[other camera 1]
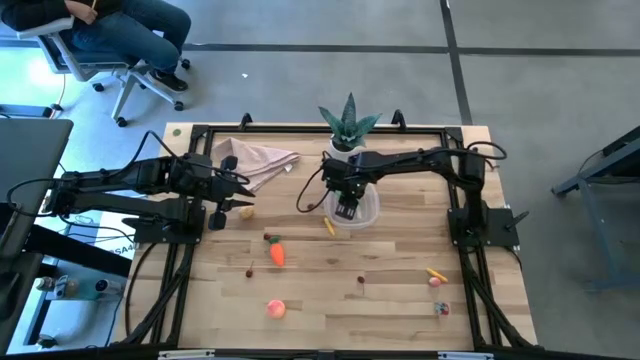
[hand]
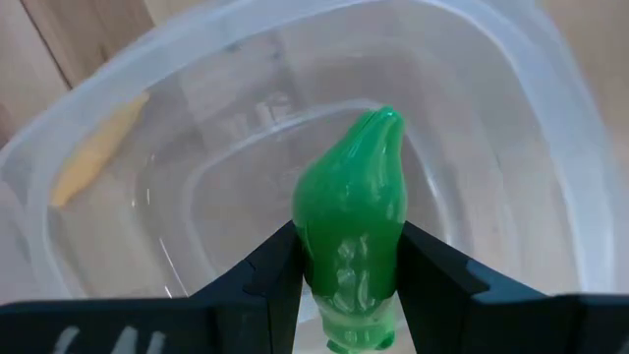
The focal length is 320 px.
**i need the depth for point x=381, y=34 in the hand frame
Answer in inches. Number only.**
4.5

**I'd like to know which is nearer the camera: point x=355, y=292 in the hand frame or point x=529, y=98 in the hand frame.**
point x=355, y=292 in the hand frame

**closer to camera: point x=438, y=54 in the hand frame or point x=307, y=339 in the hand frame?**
point x=438, y=54 in the hand frame

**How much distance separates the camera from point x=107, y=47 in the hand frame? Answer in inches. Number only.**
4.5

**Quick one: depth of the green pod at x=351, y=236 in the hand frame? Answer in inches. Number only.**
3.3

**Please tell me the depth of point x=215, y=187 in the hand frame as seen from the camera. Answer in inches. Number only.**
5.1

